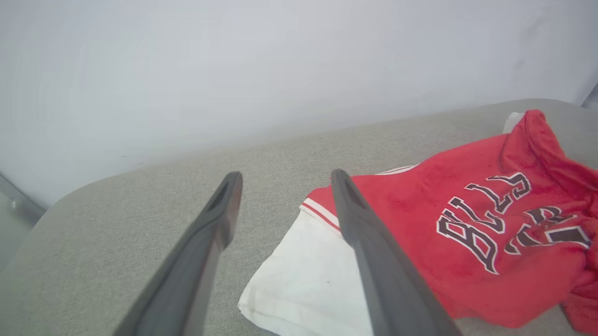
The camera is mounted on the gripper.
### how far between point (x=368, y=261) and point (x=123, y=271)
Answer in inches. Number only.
11.3

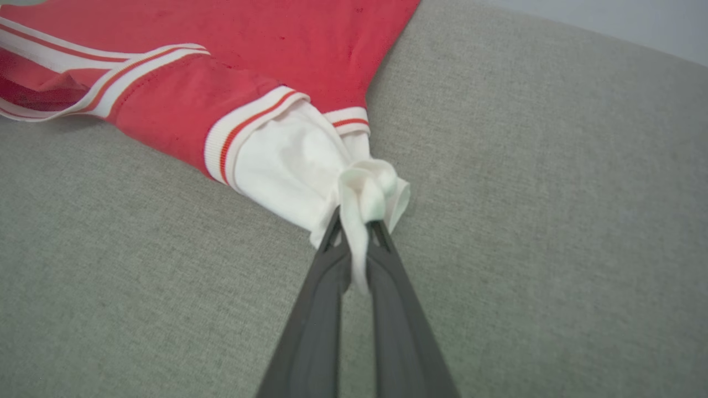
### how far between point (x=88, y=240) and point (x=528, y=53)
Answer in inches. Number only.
13.1

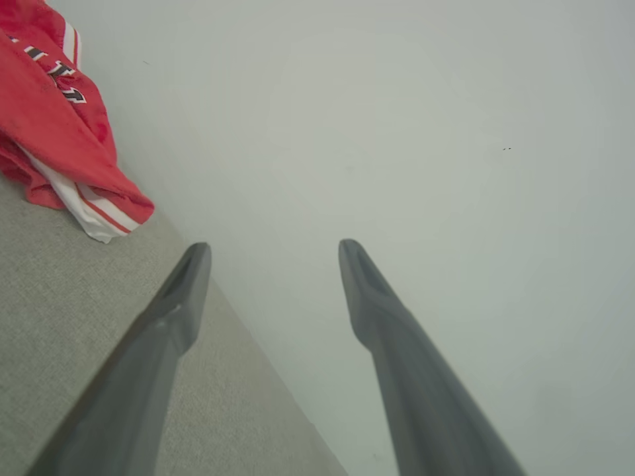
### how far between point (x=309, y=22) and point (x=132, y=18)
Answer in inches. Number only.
10.9

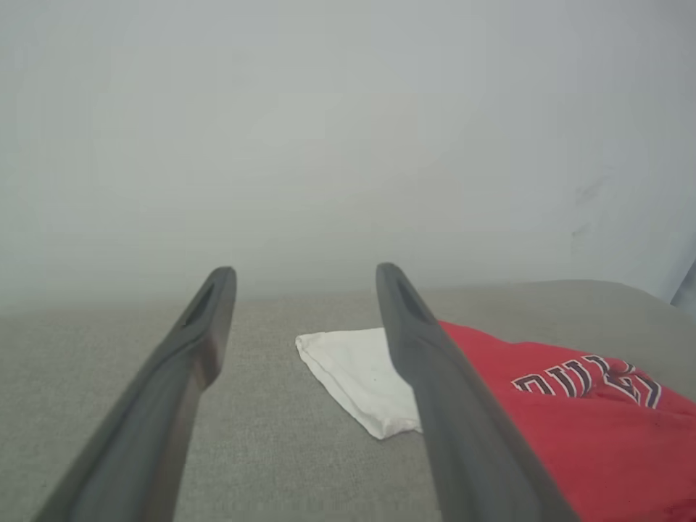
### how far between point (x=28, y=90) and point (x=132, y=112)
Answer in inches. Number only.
4.8

